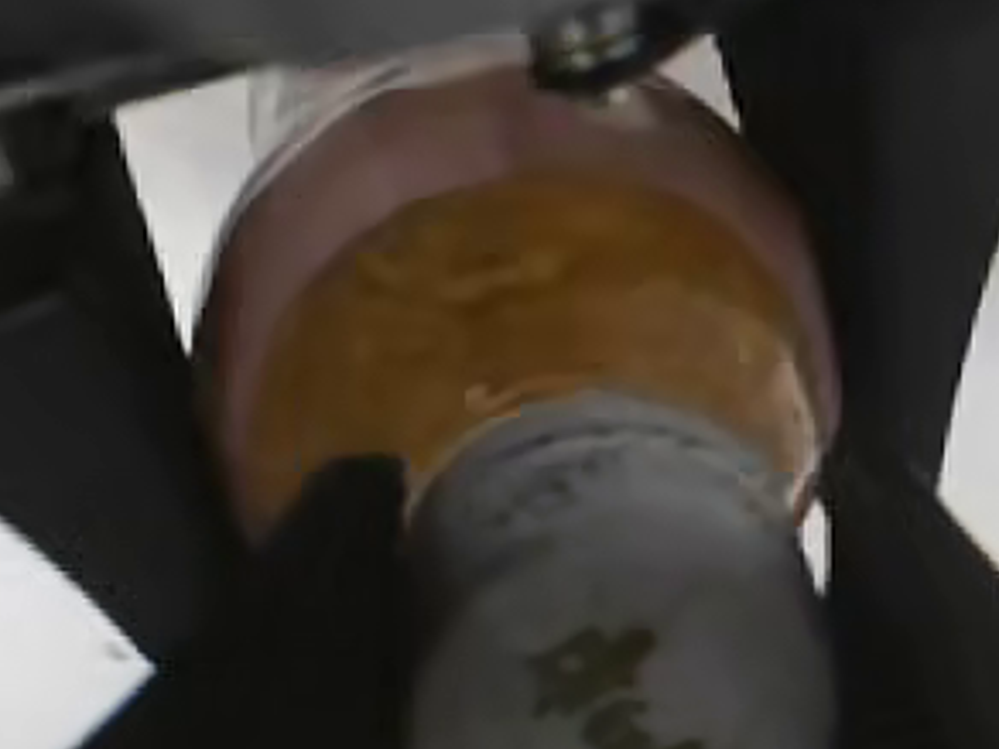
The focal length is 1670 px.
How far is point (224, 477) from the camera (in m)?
0.14
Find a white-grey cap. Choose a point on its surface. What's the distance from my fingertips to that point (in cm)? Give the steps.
Where the fingertips would meet: pixel (621, 596), depth ≈ 12.1 cm
White-grey cap: pixel (624, 685), depth ≈ 10.2 cm
Forward = object depth - fingertip depth = 10.2 - 12.1 = -1.9 cm
Right of the fingertips ≈ 0.0 cm
Down from the fingertips ≈ 0.2 cm
Straight-line distance = sqrt(forward^2 + right^2 + down^2) = sqrt((-1.9)^2 + 0.0^2 + 0.2^2) = 1.9 cm
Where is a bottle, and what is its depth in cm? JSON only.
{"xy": [528, 292], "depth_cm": 13.3}
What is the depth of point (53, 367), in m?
0.12
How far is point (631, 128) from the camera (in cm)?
14.5
